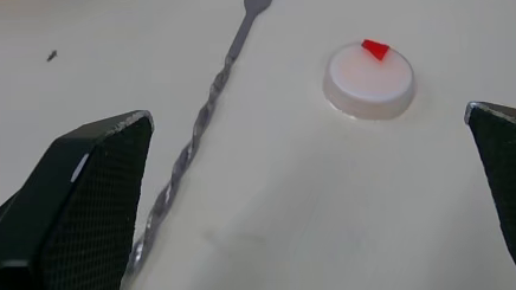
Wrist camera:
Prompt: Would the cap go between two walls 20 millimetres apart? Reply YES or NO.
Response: NO.

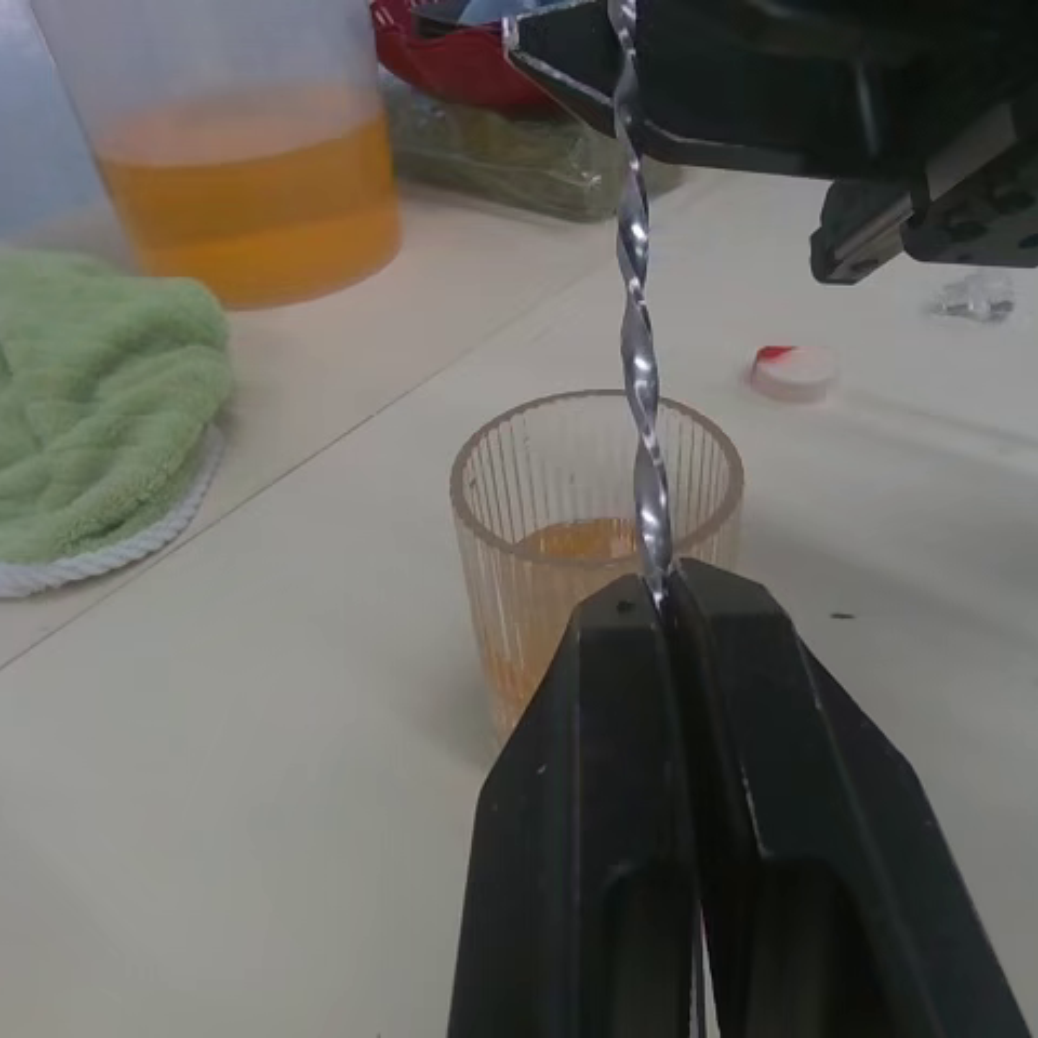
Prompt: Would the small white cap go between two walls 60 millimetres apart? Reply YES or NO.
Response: YES.

